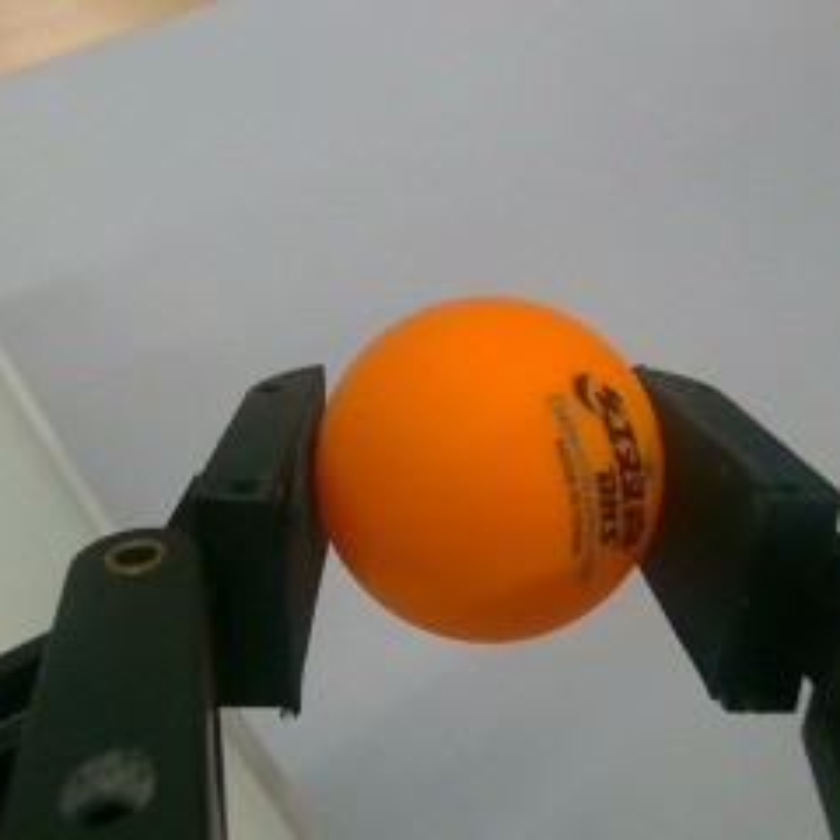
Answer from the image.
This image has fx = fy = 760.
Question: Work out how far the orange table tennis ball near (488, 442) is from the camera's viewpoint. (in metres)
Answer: 0.083 m

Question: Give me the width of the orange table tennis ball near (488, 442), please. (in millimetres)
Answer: 40 mm

